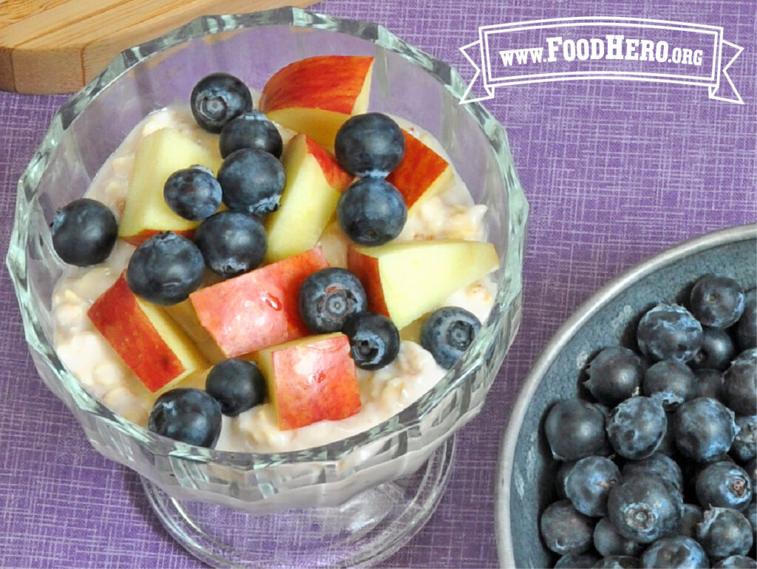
The segment joining the apple chunk at (418, 273) and the overnight oats at (271, 264) has a length of 0.029 m.
The segment joining the blueberry at (644, 508) and the spot at (359, 431) has a length of 0.059 m.
The segment joining the glass bowl rim at (225, 26) and the spot at (110, 238) has a length of 0.061 m.
The segment joining the spot at (752, 253) and the spot at (281, 366) has a length of 0.110 m.
The estimated depth of the glass bowl rim from the camera is 0.378 m.
The overnight oats lies at roughly 0.336 m from the camera.
From the viewpoint of this photo, the blueberry at (644, 508) is 0.338 m away.
